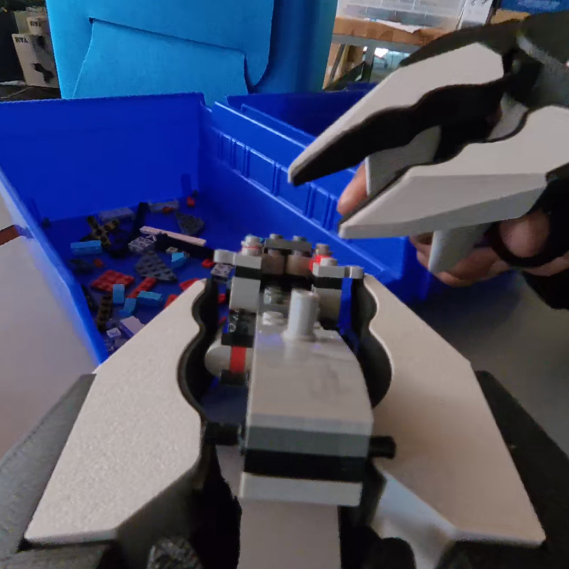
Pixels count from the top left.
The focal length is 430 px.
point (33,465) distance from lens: 0.069 m
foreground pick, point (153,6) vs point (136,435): Point (136,435)
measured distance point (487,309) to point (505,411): 0.318 m
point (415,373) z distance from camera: 0.090 m
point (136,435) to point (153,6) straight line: 0.531 m
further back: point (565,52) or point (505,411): Point (565,52)
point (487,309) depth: 0.369 m
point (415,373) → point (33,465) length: 0.075 m
